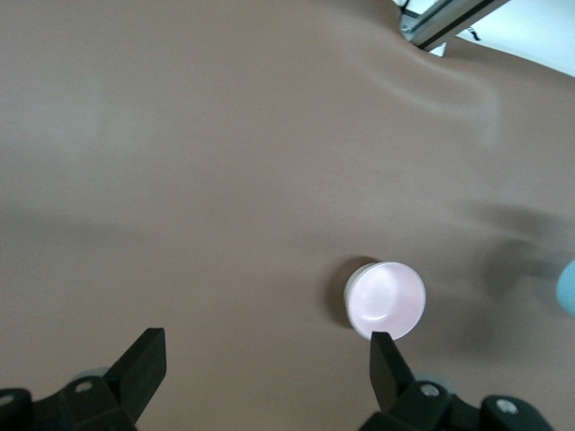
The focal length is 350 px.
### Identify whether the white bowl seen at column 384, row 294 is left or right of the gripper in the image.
Right.

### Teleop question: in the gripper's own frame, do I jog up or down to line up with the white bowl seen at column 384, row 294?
Down.

